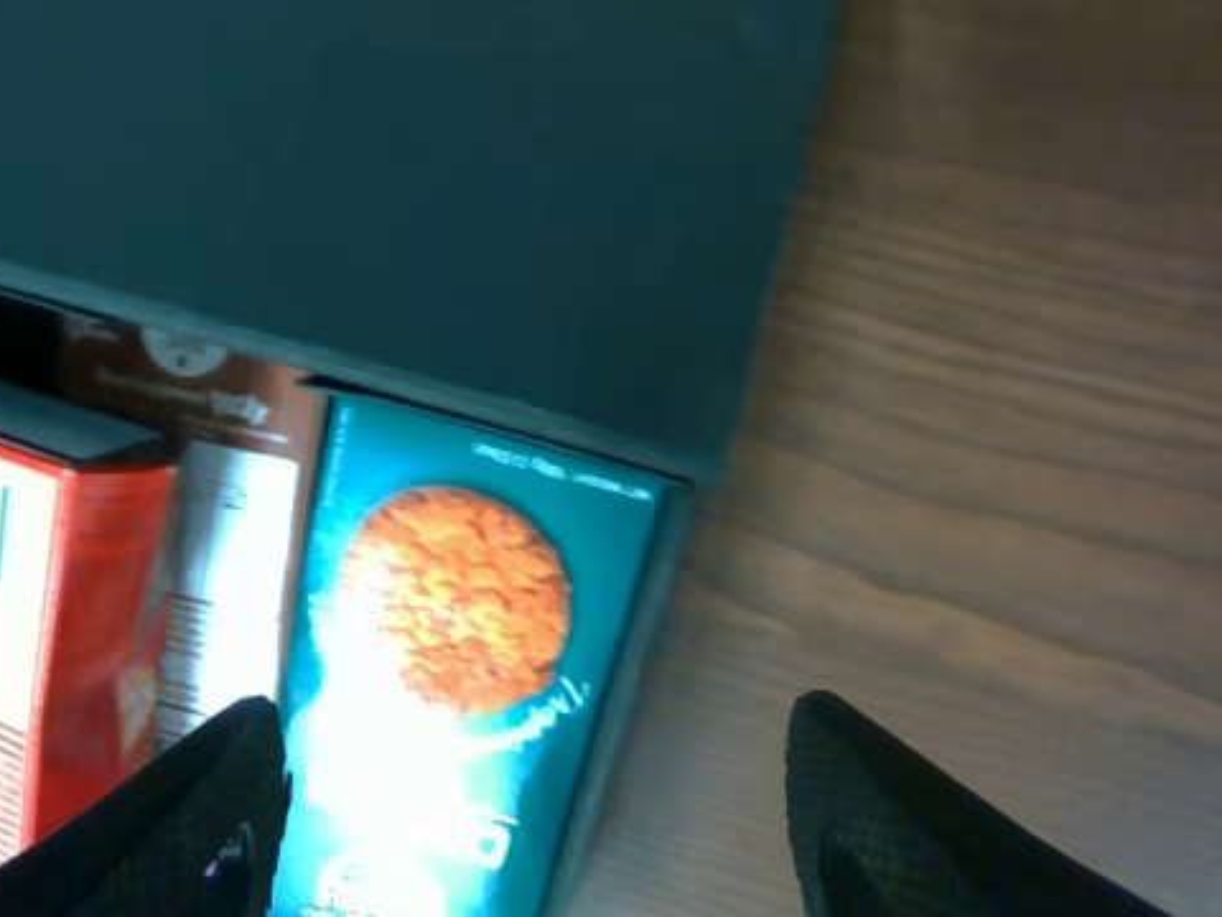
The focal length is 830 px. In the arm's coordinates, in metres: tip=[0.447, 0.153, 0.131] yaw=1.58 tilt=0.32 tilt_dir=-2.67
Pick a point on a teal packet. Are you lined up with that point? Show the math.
Teal packet: pixel (477, 546)
Spot straight below the gripper: (587, 551)
Offset right in the picture ≈ -0.025 m
Offset up in the picture ≈ 0.000 m
Picture right, in the arm's axes = (cos(yaw), sin(yaw)) = (cos(1.58), sin(1.58)) = (-0.009, 1.000)
Picture up, in the arm's axes = (-sin(yaw), cos(yaw)) = (-1.000, -0.009)
Move = offset right × picture right + offset up × picture up = -0.025 × (-0.009, 1.000) + 0.000 × (-1.000, -0.009) = (0.000, -0.025) m
Goal = tip + move = (0.447, 0.153) + (0.000, -0.025) = (0.447, 0.128) m
Length of the move = √(0.000² + (-0.025)²) = 0.025 m
Lined up (within 0.02 m)? 0.025 ≥ 0.02, so no
